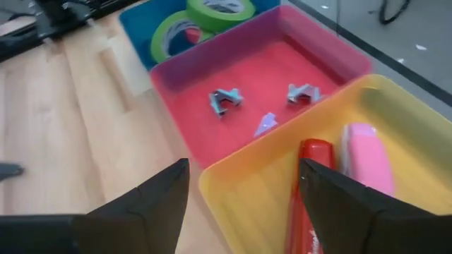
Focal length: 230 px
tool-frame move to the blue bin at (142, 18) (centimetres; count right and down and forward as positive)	-17, -10, 40
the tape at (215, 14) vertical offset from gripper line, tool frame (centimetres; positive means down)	-10
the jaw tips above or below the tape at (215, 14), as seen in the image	below
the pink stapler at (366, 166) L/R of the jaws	right
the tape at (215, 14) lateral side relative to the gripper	left
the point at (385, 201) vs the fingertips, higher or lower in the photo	lower
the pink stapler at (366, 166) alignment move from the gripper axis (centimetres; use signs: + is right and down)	13, 6
